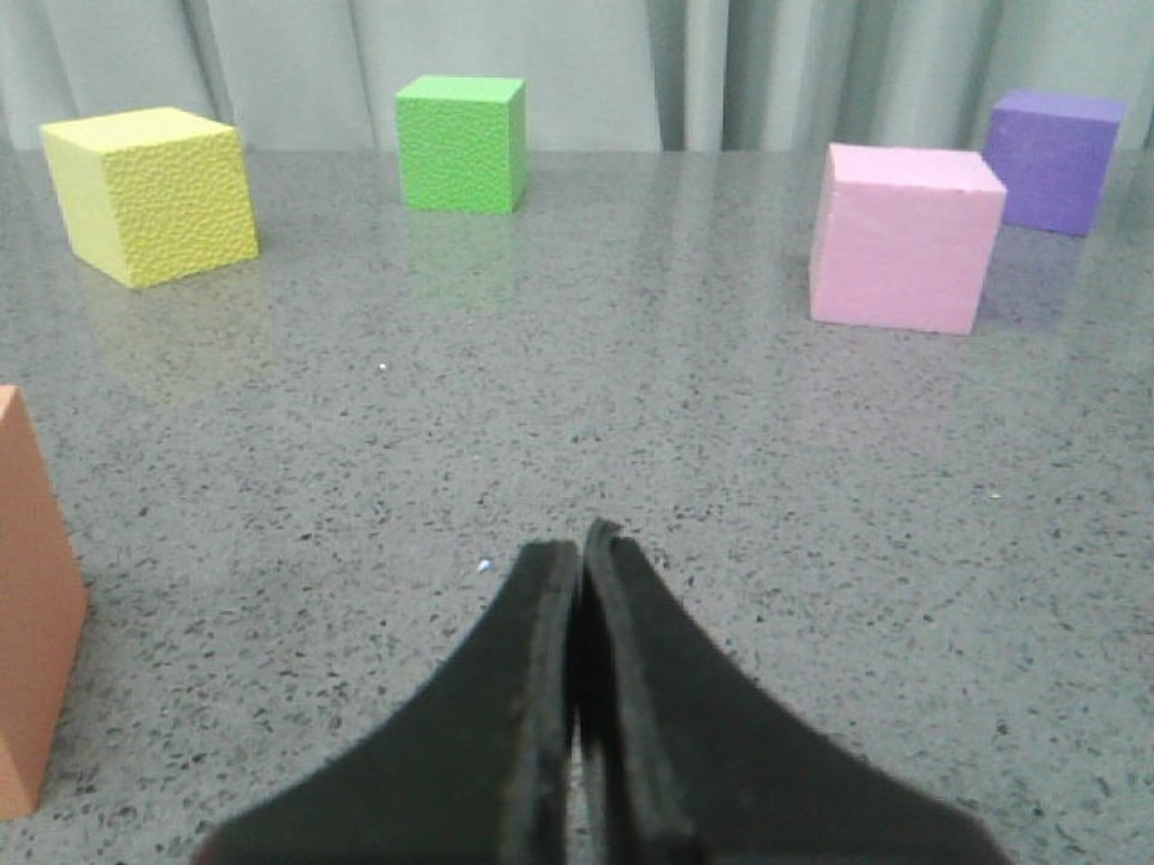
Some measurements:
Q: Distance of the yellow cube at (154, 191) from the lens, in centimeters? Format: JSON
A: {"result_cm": 37.5}
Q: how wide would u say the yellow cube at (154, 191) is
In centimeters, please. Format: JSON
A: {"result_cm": 8.5}
